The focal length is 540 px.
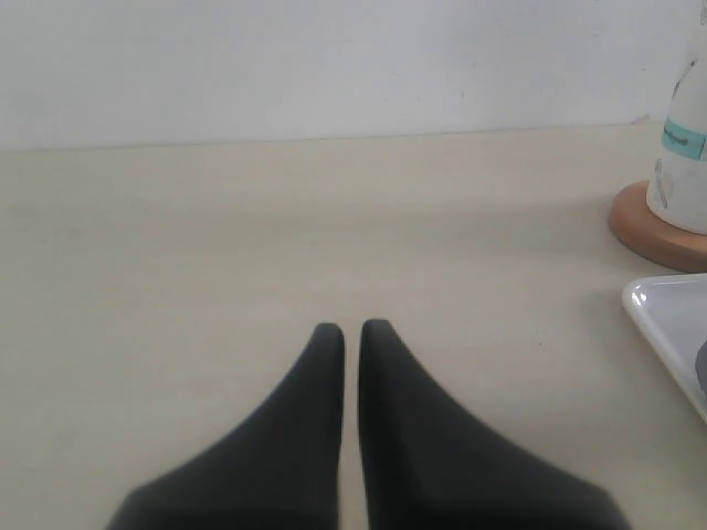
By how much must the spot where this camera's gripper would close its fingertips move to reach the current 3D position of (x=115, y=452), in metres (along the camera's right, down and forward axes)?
(-0.133, 0.086, 0.186)

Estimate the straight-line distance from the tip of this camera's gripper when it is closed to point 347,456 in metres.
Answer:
0.20

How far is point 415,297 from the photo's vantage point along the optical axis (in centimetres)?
40.7

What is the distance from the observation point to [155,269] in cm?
45.2

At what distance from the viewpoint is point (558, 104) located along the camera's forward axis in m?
0.66

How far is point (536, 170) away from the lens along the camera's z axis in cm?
57.6

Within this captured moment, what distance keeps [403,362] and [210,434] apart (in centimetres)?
25.1

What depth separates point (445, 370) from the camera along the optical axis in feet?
1.13

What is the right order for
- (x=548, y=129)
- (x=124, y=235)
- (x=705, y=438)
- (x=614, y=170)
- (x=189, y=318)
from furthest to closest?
(x=548, y=129)
(x=614, y=170)
(x=124, y=235)
(x=189, y=318)
(x=705, y=438)

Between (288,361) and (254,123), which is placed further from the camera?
(254,123)

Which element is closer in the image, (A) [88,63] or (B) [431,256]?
(B) [431,256]

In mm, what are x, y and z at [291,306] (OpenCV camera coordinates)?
(-45, 49, 405)

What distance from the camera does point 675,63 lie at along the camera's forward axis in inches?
24.87

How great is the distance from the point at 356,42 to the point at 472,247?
0.956 feet

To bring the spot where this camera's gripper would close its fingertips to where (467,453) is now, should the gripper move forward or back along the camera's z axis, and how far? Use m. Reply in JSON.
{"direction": "back", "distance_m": 0.053}

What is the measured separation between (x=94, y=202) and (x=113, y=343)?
0.751ft

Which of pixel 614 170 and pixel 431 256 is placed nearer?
pixel 431 256

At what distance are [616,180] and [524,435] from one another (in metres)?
0.34

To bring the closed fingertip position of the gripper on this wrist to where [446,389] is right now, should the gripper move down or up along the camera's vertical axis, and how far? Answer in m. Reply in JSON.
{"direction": "down", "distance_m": 0.059}

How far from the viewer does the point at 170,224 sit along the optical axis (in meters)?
0.51

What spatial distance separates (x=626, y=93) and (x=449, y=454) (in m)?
0.69

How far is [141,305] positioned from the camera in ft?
1.36

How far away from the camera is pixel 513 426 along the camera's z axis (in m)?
0.31

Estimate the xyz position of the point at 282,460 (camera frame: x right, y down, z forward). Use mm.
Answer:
(-8, 26, 64)

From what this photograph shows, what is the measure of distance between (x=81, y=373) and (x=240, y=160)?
0.33 meters

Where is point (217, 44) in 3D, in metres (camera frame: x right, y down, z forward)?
(-0.150, -0.219, 0.612)

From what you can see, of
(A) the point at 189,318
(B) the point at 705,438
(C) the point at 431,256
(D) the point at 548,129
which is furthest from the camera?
(D) the point at 548,129
